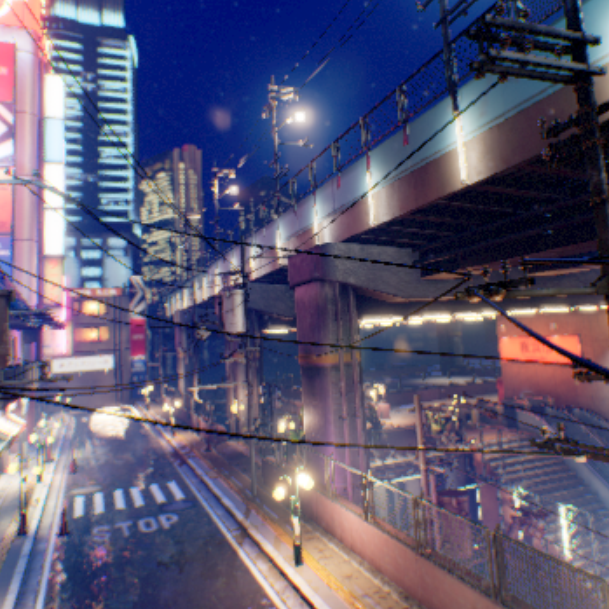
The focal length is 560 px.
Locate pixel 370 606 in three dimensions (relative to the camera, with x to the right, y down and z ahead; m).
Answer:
(1.46, 6.41, 12.68)

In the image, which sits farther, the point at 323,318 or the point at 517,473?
the point at 517,473

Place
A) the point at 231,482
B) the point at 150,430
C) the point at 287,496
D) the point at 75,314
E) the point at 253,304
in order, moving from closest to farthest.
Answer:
the point at 287,496 < the point at 231,482 < the point at 253,304 < the point at 150,430 < the point at 75,314

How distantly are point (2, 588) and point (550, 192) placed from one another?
17650mm

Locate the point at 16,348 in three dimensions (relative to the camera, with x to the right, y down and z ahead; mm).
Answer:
(-16053, 2261, 32330)

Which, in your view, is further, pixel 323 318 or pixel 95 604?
pixel 323 318

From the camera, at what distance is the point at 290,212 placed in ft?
86.3

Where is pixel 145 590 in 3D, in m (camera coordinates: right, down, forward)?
(-3.94, 7.08, 14.99)

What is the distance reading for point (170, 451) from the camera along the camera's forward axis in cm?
3352

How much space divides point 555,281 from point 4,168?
34.7 m

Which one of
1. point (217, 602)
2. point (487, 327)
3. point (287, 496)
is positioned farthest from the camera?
point (487, 327)

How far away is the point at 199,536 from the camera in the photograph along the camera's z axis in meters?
18.6

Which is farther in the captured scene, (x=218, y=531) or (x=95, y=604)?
(x=218, y=531)

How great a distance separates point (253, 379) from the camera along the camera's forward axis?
3467 cm

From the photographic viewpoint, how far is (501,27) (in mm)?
6236

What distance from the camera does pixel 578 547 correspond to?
23.1 metres

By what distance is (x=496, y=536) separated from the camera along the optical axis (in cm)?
1002

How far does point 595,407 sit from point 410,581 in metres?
22.3

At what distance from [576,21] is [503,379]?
33.3 metres

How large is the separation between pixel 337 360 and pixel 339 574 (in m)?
8.31

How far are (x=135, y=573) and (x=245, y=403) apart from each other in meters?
18.3

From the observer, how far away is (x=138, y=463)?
30802mm

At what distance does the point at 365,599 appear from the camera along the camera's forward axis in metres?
13.0
